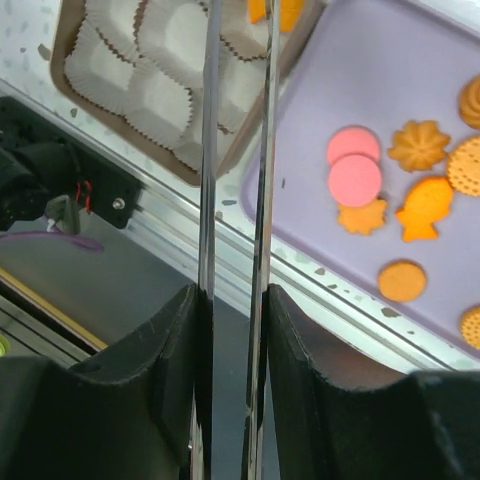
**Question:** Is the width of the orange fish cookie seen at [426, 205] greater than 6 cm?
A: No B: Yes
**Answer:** A

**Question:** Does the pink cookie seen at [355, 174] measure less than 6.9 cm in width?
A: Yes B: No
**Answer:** A

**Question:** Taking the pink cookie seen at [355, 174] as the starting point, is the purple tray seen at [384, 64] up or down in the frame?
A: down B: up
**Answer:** B

